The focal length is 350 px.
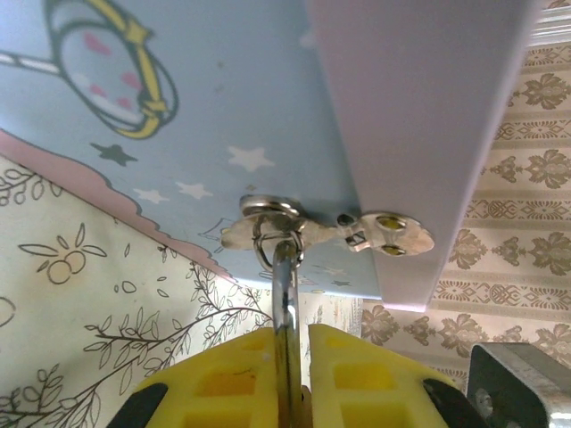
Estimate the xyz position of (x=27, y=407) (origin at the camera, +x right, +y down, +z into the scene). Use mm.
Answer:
(-50, 37, 66)

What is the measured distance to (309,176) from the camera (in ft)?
0.201

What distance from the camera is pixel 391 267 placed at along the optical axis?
97 mm

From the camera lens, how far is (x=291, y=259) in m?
0.075

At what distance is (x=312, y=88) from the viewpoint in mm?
43

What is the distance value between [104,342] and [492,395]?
0.136m

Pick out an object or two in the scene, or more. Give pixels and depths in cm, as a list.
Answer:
- tin [178,107]: 5.0 cm

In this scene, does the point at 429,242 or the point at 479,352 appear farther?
the point at 479,352

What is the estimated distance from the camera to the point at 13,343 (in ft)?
0.209

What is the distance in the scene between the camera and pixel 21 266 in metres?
0.064

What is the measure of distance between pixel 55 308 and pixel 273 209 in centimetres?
4.9

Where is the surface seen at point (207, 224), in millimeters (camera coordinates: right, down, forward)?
(-20, 2, 87)

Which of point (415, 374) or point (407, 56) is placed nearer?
point (407, 56)

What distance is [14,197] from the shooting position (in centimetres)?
6.3

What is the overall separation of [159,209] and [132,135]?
2.7 cm

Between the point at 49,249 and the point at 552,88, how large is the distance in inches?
30.12

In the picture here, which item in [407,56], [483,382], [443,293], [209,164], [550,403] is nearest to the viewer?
[407,56]

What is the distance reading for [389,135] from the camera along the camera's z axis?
4.9 centimetres
